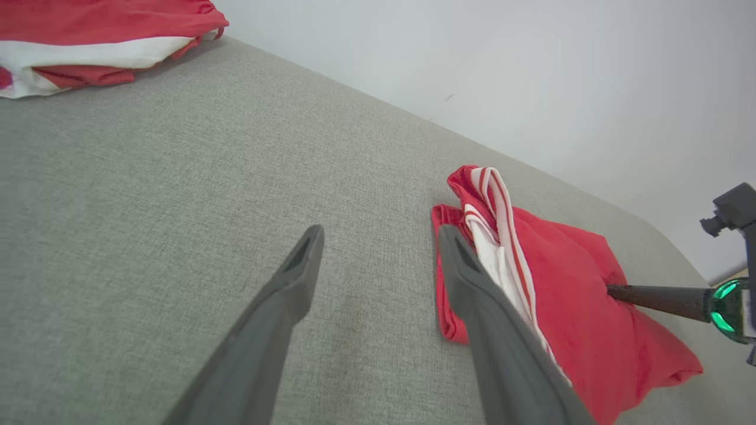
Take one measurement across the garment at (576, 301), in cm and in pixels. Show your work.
Actual size ≈ 20.7 cm
Endpoints: (464, 166), (650, 389)
Apparent size = √((650 - 464)² + (389 - 166)²) = 290 px
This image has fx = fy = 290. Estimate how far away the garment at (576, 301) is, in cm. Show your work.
Distance from the camera = focal length · actual size / apparent size = 290 · 20.7 / 290 = 20.7 cm
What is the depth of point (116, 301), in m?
0.121
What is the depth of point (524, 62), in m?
0.517
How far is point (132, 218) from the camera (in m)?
0.144
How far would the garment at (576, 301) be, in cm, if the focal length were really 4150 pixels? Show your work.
Distance from the camera = focal length · actual size / apparent size = 4150 · 20.7 / 290 = 296.2 cm
